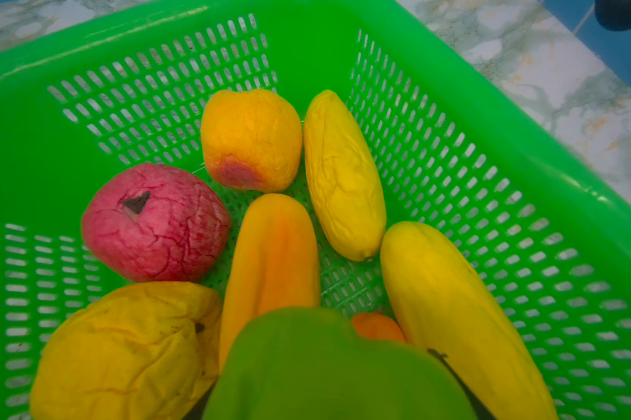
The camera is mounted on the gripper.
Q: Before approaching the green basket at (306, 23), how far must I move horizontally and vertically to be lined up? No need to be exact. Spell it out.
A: Two centimetres to the left, twelve centimetres up.
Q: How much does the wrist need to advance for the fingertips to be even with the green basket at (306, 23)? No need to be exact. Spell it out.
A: Fifteen centimetres.
